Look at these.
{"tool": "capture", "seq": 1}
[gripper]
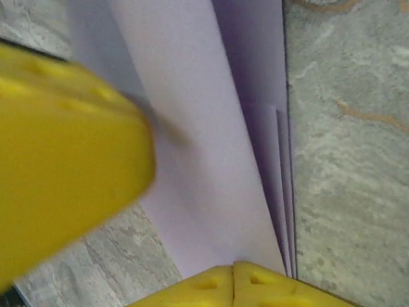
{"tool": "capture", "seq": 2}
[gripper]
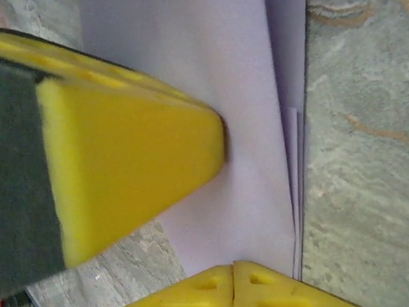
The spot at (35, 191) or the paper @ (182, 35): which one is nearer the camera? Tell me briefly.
The spot at (35, 191).
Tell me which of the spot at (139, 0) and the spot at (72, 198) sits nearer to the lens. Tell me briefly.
Should be the spot at (72, 198).
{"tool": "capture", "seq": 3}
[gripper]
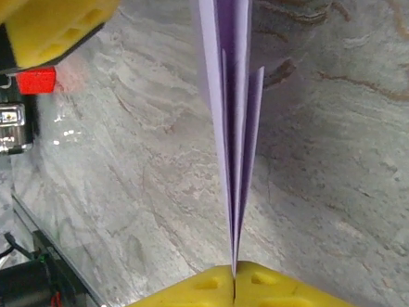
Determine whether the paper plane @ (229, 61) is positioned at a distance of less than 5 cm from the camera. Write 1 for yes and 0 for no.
0
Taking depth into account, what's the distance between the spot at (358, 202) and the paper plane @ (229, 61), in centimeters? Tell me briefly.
The distance is about 6.2 cm.
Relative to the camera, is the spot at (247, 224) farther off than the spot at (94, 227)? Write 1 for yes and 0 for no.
0
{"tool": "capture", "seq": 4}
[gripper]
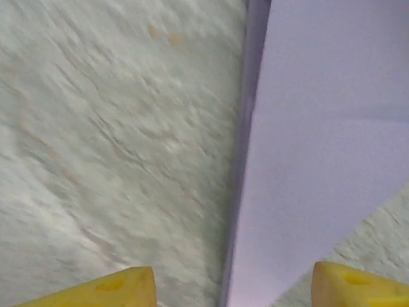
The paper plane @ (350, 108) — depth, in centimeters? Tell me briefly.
Approximately 13.6 cm.
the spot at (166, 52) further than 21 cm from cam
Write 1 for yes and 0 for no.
0
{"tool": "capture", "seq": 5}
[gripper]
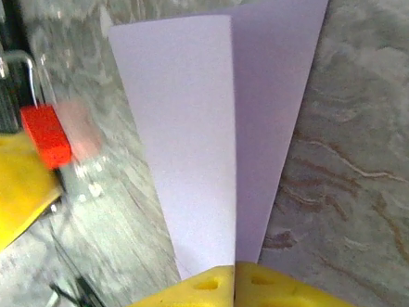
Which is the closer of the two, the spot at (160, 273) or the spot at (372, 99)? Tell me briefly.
Pretty sure it's the spot at (372, 99).
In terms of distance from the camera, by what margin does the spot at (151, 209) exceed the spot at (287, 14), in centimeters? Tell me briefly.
Something like 13.8 cm.
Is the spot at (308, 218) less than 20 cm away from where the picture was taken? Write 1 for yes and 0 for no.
1
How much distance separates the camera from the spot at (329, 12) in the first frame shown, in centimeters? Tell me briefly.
That's 6.1 cm.
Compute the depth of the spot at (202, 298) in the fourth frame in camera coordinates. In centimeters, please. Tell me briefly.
It's about 14.2 cm away.
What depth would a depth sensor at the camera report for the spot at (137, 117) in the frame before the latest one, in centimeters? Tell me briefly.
Close to 13.2 cm.
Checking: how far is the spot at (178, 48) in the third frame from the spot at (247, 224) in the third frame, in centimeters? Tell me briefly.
Best guess: 9.2 cm.
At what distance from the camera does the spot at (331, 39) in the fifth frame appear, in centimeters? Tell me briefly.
That's 8.5 cm.
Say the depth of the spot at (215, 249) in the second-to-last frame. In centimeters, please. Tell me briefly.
It's roughly 14.0 cm from the lens.
